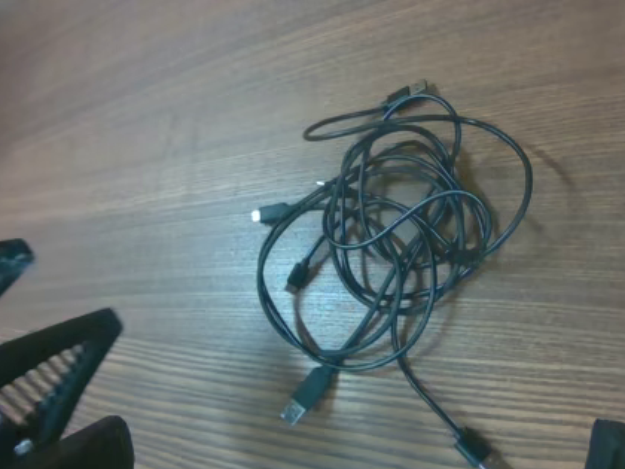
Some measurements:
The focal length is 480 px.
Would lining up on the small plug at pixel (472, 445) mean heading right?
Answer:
Yep.
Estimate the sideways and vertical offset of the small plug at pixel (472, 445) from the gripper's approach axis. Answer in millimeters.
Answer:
right by 56, down by 123
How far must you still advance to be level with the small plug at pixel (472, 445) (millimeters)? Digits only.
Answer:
123
